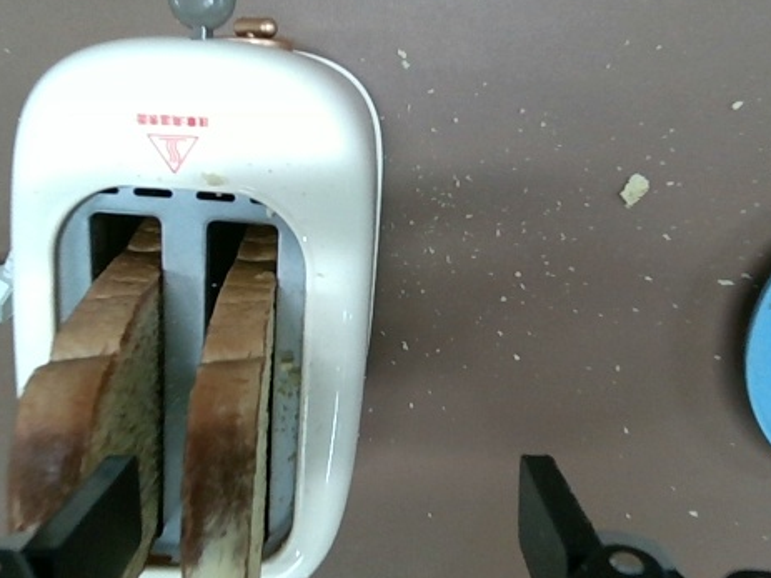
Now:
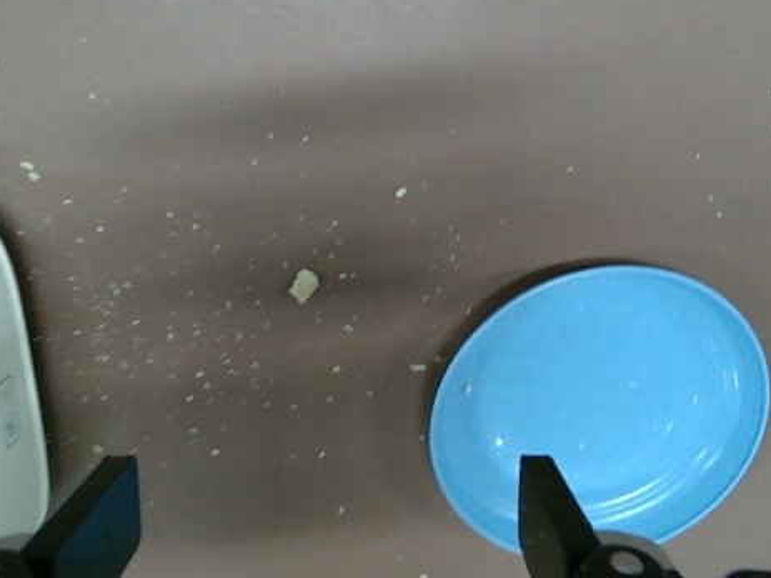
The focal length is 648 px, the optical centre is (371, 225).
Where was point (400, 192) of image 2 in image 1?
[736, 105]
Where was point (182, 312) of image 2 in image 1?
[513, 209]
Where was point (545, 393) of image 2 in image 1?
out of view
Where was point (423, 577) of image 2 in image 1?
[693, 512]
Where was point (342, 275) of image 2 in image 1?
[669, 183]
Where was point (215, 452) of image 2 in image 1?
[517, 358]
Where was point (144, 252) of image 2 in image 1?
[490, 146]
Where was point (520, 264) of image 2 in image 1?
out of view
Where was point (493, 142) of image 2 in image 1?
out of view
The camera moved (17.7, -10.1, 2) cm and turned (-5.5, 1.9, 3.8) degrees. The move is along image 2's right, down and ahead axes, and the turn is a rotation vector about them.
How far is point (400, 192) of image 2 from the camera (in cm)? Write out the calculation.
Same point in image 1: (736, 105)
Lens distortion: small
With the camera's turn undone = (736, 105) rotated by (5.5, -1.9, -3.8) degrees = (706, 18)
Shift in x = 706 - 400 = 306 px
Pixels from centre = 706 - 371 = 335 px
Depth = (focal length × move right - pixels from centre × move ahead) / shift = (648 × 17.7 - 335 × 2) / 306 = (11469.6 - 670) / 306 = 10799.6 / 306 = 35.3 cm
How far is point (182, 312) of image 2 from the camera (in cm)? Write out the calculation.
Same point in image 1: (513, 209)
Lens distortion: small
With the camera's turn undone = (513, 209) rotated by (5.5, -1.9, -3.8) degrees = (488, 138)
Shift in x = 488 - 182 = 306 px
Pixels from centre = 488 - 371 = 117 px
Depth = (focal length × move right - pixels from centre × move ahead) / shift = (648 × 17.7 - 117 × 2) / 306 = (11469.6 - 234) / 306 = 11235.6 / 306 = 36.7 cm
